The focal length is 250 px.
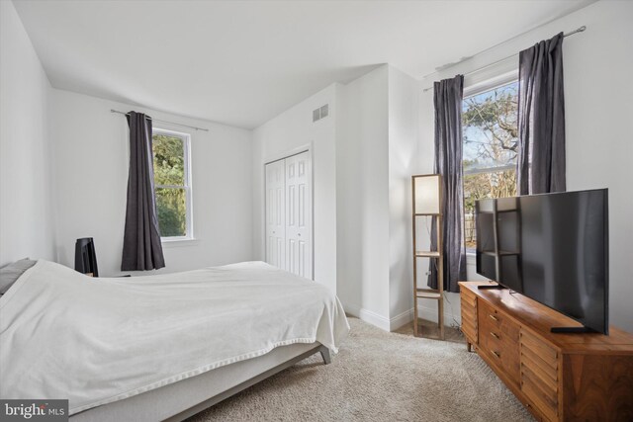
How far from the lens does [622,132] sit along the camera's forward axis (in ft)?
5.76

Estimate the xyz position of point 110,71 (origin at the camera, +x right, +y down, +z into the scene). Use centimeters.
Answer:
(-219, -148, 267)

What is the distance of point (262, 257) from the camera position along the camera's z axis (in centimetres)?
445

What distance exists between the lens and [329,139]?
3.09 m

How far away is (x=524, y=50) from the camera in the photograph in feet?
6.96

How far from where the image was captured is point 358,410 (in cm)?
155

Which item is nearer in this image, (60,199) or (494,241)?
(494,241)

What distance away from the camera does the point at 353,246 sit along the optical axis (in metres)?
3.01

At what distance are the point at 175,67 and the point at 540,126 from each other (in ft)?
11.3

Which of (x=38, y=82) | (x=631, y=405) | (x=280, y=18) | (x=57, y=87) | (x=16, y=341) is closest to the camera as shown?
(x=16, y=341)

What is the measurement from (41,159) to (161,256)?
5.53 ft

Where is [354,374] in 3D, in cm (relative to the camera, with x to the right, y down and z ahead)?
(29, 124, 190)

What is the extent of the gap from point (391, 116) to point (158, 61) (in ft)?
7.93

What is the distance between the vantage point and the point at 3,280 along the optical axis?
50.0 inches

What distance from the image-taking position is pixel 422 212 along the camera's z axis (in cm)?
255

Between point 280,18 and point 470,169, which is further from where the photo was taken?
point 470,169

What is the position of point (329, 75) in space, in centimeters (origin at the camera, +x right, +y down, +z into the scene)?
(15, -154, 285)

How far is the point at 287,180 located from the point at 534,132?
289cm

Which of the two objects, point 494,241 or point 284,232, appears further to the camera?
point 284,232

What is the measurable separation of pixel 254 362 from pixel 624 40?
3.32 m

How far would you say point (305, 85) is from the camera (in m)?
3.07

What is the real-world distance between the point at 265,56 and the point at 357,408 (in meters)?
3.00

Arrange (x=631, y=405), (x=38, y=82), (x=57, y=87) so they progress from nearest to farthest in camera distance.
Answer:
(x=631, y=405), (x=38, y=82), (x=57, y=87)
